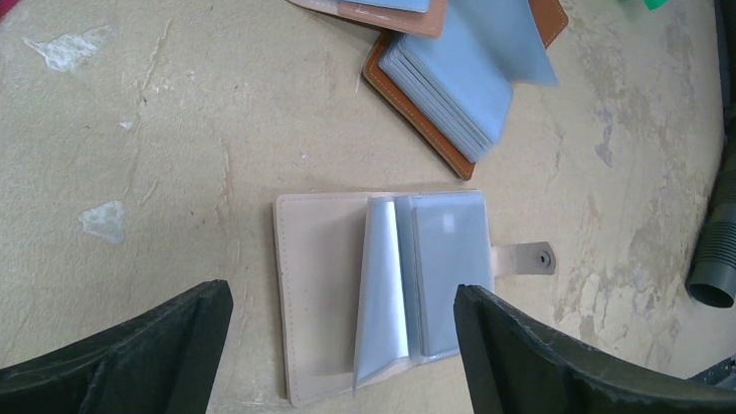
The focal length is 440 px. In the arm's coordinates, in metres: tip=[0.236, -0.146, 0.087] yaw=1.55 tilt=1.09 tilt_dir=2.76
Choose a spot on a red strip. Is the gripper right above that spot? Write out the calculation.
Red strip: at (1, 7)
Going straight down, the gripper lands at: (259, 288)
Gap right in the picture ≈ -0.108 m
Gap up in the picture ≈ 0.105 m
Picture right, in the arm's axes = (cos(yaw), sin(yaw)) = (cos(1.55), sin(1.55)) = (0.021, 1.000)
Picture up, in the arm's axes = (-sin(yaw), cos(yaw)) = (-1.000, 0.021)
Move = gap right × picture right + gap up × picture up = -0.108 × (0.021, 1.000) + 0.105 × (-1.000, 0.021) = (-0.107, -0.106) m
Target = tip + move = (0.236, -0.146) + (-0.107, -0.106) = (0.129, -0.252) m
Distance to move = √((-0.107)² + (-0.106)²) = 0.151 m
Lined up (within 0.02 m)? 0.151 ≥ 0.02, so no
